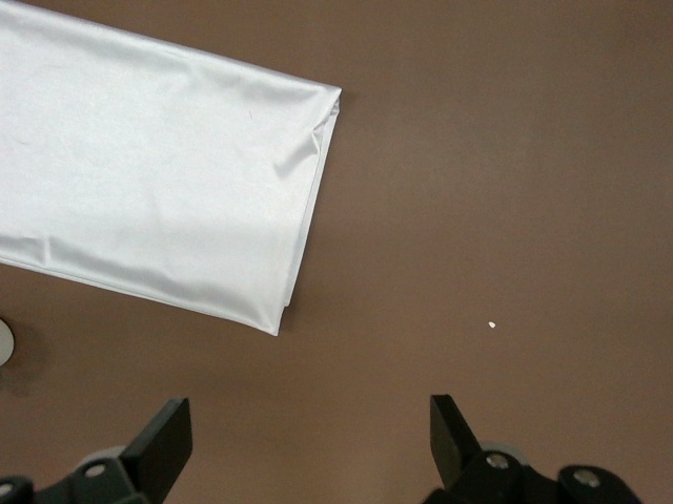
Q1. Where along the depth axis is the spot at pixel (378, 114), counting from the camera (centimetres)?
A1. Approximately 54.6 centimetres.

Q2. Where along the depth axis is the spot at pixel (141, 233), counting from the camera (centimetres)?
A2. Approximately 56.5 centimetres.

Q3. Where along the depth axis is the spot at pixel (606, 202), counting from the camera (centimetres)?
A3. Approximately 55.8 centimetres.

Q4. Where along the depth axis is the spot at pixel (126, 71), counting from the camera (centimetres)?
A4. Approximately 53.6 centimetres.

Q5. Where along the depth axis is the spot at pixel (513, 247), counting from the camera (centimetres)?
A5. Approximately 56.9 centimetres.

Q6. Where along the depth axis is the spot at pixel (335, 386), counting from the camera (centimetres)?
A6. Approximately 60.1 centimetres.

